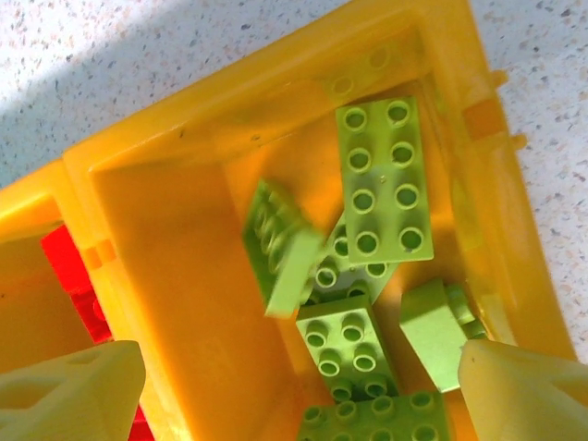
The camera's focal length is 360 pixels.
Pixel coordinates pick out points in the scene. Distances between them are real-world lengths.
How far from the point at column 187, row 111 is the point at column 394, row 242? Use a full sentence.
Between the point at column 394, row 242 and the point at column 187, row 111, the distance is 84 millimetres.
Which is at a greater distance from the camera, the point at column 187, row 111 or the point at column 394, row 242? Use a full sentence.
Seen from the camera, of the point at column 187, row 111 and the point at column 394, row 242 the further one is the point at column 394, row 242.
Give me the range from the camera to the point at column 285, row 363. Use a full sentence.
From the viewpoint of this photo, the point at column 285, row 363 is 180 millimetres away.
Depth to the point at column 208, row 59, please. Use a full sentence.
In camera coordinates, the point at column 208, row 59 has a depth of 176 millimetres.
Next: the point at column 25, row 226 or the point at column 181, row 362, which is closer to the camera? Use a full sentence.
Of the point at column 25, row 226 and the point at column 181, row 362, the lower depth value goes to the point at column 181, row 362.
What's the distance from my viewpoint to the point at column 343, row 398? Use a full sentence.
The photo places the point at column 343, row 398 at a depth of 158 millimetres.
